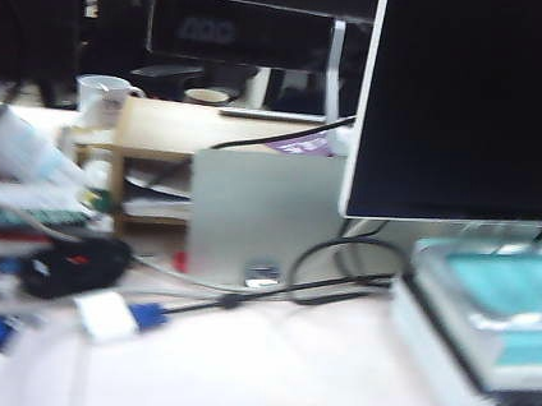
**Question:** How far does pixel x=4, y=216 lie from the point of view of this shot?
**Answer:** Roughly 603 mm from the viewpoint.

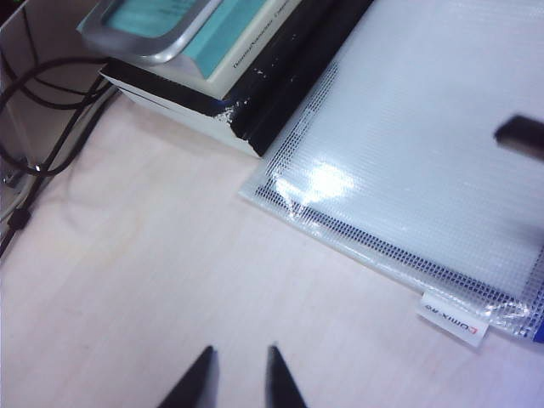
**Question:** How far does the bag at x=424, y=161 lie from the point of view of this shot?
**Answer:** Roughly 296 mm from the viewpoint.

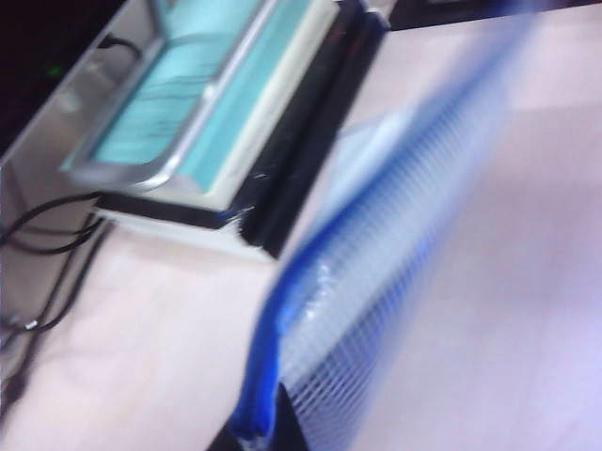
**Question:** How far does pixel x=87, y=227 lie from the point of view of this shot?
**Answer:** Roughly 480 mm from the viewpoint.

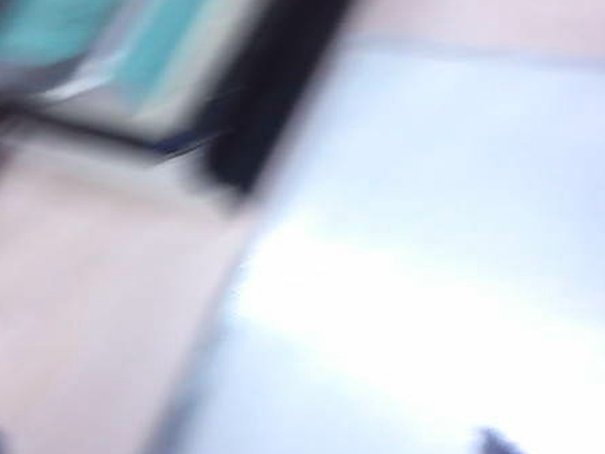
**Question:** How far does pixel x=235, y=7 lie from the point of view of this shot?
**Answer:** Roughly 376 mm from the viewpoint.

